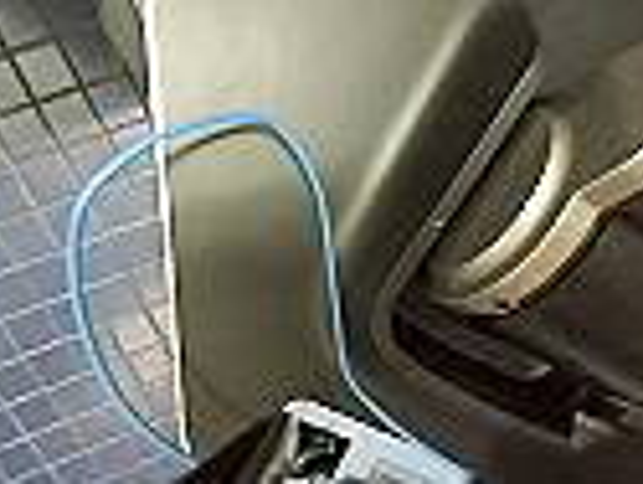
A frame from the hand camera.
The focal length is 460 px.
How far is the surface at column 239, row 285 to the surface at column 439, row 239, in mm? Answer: 115 mm
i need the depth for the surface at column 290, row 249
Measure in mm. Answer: 263 mm
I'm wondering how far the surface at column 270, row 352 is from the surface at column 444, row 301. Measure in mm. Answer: 108 mm
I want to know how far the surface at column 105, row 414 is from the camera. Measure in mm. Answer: 644 mm
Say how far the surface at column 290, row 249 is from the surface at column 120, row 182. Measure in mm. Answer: 379 mm
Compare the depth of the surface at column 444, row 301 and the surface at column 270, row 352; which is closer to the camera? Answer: the surface at column 444, row 301
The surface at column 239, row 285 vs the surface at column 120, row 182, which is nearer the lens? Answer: the surface at column 239, row 285
